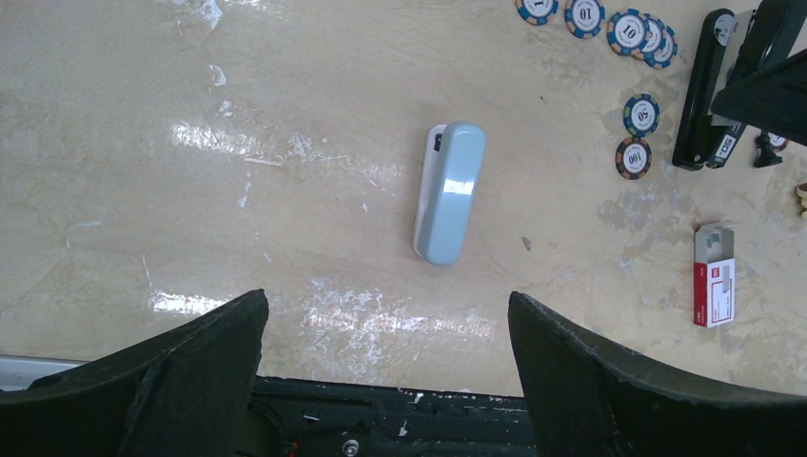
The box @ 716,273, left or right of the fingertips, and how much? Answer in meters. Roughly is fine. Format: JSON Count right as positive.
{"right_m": 0.32}
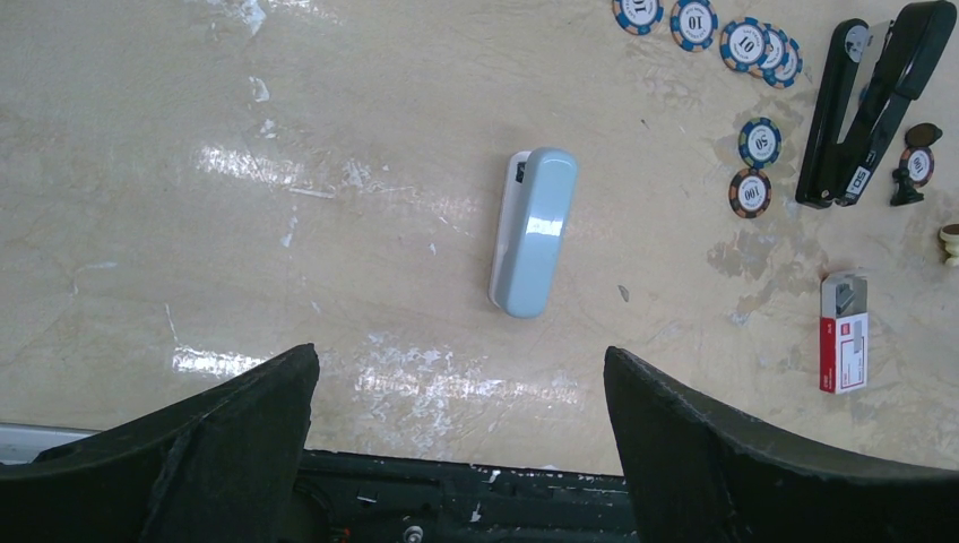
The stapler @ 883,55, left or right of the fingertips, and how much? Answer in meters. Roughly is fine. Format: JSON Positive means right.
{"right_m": 0.30}
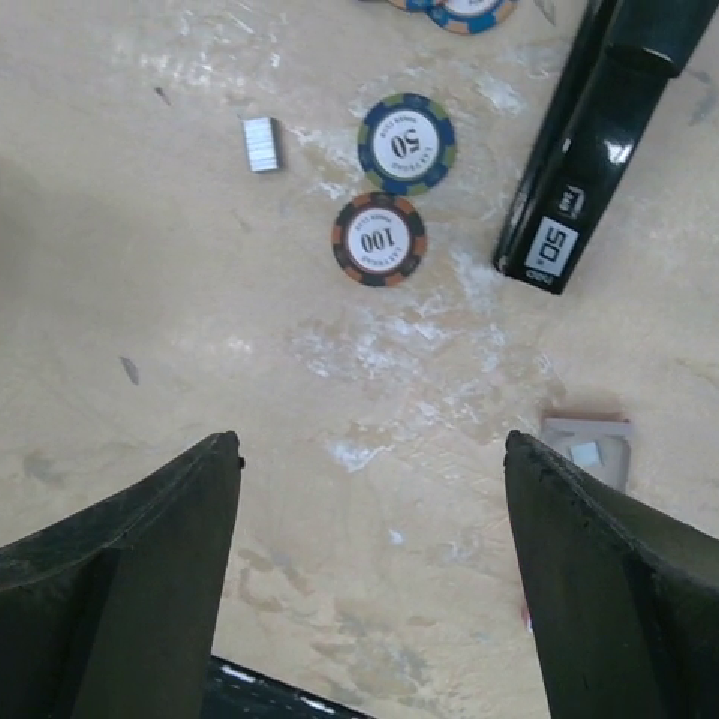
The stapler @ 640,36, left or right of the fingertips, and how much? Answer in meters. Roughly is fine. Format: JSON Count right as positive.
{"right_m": 0.08}
